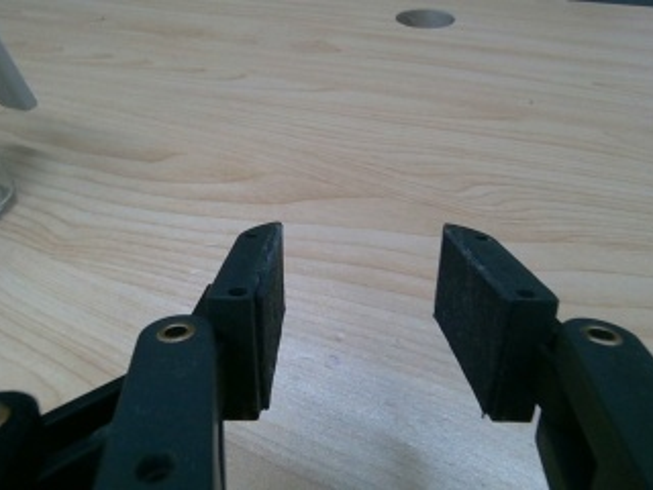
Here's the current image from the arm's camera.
Input: What is the true 3D distance from the spot at [341, 47] to the spot at [72, 397]?
Output: Looks like 28.9cm.
Input: What is the true 3D distance from the spot at [356, 103] to the spot at [341, 303]?
Output: Looks like 15.2cm.
Input: What is the true 3D distance from the spot at [207, 352] to the spot at [358, 292]?
Output: Looks like 10.5cm.
Input: Can you tell how much farther the camera is from the spot at [341, 47] than from the spot at [341, 303]?
Output: Depth difference is 16.9cm.
Input: Is the spot at [356, 103] nearer the camera than the spot at [358, 292], or is it the reverse?
Output: I'd say the spot at [358, 292].
Input: Give me the depth of the spot at [72, 397].
Output: The depth is 13.8cm.
